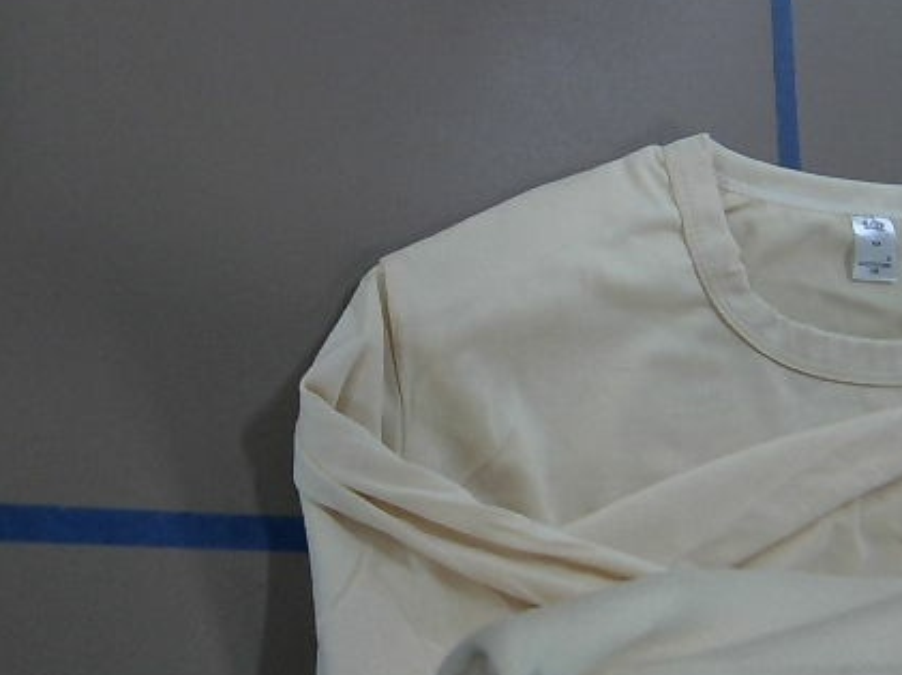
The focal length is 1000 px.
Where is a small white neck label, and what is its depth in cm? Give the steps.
Location: (877, 236)
Opposite edges: (875, 217), (875, 281)
Size in pixels = 281 - 217 = 64 px
Physical size: about 2.6 cm
Depth = focal length * physical size / size in pixels = 1000 * 2.6 / 64 = 40.6 cm
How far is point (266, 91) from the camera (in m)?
0.33
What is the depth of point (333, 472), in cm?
30.7
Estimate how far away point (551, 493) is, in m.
0.33
